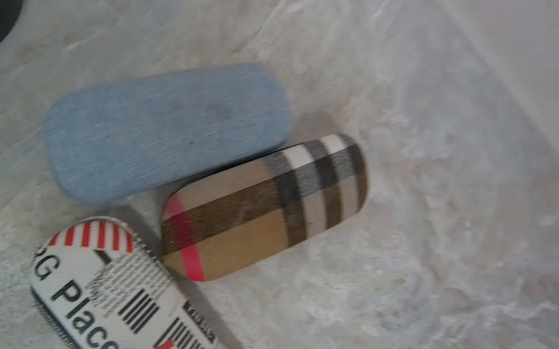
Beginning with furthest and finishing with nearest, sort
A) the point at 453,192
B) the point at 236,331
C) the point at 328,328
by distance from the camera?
the point at 453,192 > the point at 328,328 > the point at 236,331

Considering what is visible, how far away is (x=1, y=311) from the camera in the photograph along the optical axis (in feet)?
0.488

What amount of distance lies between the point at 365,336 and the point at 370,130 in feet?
0.528

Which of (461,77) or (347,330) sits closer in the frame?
(347,330)

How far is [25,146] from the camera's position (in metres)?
0.169

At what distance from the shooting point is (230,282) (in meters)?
0.215

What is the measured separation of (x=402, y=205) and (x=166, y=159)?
21.7 centimetres

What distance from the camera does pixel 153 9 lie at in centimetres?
22.6

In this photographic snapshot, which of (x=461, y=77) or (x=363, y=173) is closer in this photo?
(x=363, y=173)

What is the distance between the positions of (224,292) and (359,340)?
0.381 ft

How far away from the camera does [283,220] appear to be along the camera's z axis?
0.207m

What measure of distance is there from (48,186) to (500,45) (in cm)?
49.3

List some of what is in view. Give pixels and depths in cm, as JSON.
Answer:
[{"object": "newsprint case", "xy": [145, 333], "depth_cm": 15.4}, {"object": "tan plaid case", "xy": [264, 208], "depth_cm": 20.0}, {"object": "blue fabric case", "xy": [170, 132], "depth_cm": 18.2}]

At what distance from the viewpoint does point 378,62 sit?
1.082 feet

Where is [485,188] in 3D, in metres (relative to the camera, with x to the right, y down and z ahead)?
(0.204, 0.015, 0.370)

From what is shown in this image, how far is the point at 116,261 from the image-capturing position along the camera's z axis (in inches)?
6.26

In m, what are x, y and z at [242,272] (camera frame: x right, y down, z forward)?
(-0.027, 0.064, 0.221)

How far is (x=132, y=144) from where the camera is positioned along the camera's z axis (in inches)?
6.77
